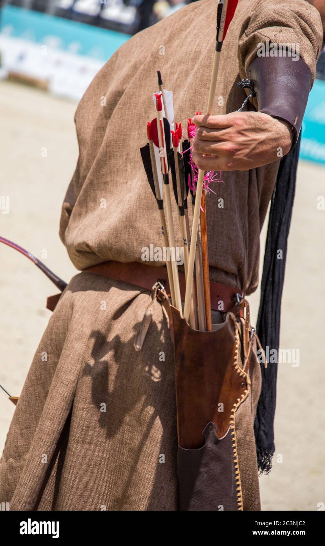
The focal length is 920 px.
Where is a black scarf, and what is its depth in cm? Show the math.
Position in the image: (273, 303)
Edge pixels: (259, 469), (298, 142)
Span in pixels = sqrt((298 - 259)**2 + (469 - 142)**2) = 329 px
Actual span ~ 63.1 cm
Distance = focal length * actual span / span in pixels = 920 * 63.1 / 329 = 176.4 cm
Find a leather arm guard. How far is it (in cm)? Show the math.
Position in the image: (282, 88)
Edge pixels: (267, 57), (297, 140)
Span in pixels = sqrt((297 - 267)**2 + (140 - 57)**2) = 88 px
Actual span ~ 12.9 cm
Distance = focal length * actual span / span in pixels = 920 * 12.9 / 88 = 134.9 cm
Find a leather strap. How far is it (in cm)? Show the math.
Position in the image: (160, 274)
Edge pixels: (83, 270), (243, 296)
Span in pixels = sqrt((243 - 83)**2 + (296 - 270)**2) = 162 px
Actual span ~ 28.0 cm
Distance = focal length * actual span / span in pixels = 920 * 28.0 / 162 = 159.0 cm
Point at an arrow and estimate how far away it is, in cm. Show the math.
Position in the image: (167, 196)
Edge pixels: (156, 92), (180, 314)
Span in pixels = sqrt((180 - 156)**2 + (314 - 92)**2) = 223 px
Actual span ~ 34.7 cm
Distance = focal length * actual span / span in pixels = 920 * 34.7 / 223 = 143.2 cm
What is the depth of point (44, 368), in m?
1.654
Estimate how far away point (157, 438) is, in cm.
151.2
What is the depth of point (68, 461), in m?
1.552
